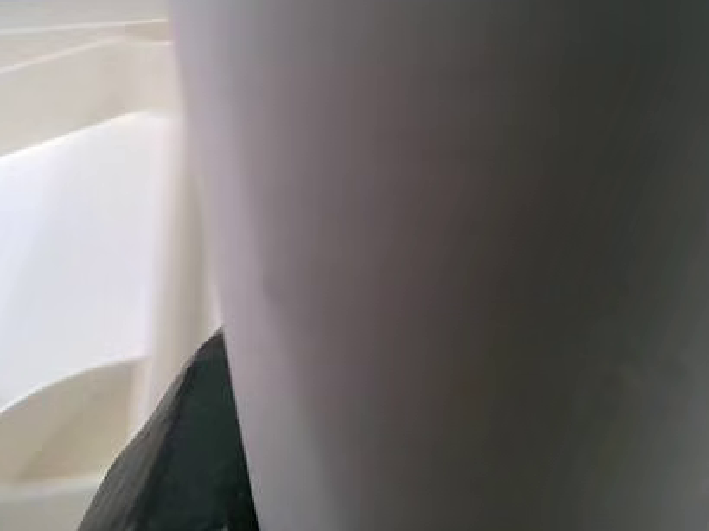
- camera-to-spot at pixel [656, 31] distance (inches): 1.7
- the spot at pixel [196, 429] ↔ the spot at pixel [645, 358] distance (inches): 1.5
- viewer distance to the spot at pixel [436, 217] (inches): 2.0
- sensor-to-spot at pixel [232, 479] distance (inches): 2.4
